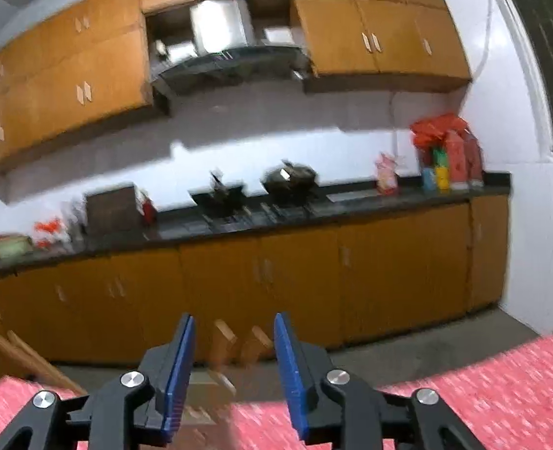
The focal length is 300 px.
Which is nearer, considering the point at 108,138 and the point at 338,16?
the point at 338,16

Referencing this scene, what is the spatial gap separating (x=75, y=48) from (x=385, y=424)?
216.1 cm

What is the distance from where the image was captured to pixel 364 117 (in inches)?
74.77

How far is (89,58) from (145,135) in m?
0.674

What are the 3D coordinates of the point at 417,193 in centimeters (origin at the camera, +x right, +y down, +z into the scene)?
(83.4, -19.4, 163.8)

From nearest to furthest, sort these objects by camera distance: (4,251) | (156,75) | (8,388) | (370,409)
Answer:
(370,409)
(8,388)
(156,75)
(4,251)

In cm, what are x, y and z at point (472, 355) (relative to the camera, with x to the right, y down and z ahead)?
(105.9, 64.6, 123.0)

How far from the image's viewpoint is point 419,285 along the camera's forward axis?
58.22 inches

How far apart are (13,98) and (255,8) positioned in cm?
177.4

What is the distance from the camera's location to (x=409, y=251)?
144.5 centimetres

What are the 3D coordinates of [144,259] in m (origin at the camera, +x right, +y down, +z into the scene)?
(-0.642, 0.164, 1.369)

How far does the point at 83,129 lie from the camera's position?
1.524 meters

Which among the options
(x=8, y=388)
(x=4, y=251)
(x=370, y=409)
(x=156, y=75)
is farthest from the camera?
(x=4, y=251)

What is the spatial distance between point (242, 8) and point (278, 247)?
1.416 metres

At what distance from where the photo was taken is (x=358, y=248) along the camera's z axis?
1.426 m

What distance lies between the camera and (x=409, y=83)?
1708mm

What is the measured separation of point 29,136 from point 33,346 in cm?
139.0

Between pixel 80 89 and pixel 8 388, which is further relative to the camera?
pixel 80 89

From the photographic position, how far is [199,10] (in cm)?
144.0

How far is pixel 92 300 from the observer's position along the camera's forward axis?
4.535 ft

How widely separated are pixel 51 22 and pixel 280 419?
8.130ft

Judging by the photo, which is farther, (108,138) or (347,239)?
(108,138)

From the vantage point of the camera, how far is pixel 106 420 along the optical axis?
0.179ft
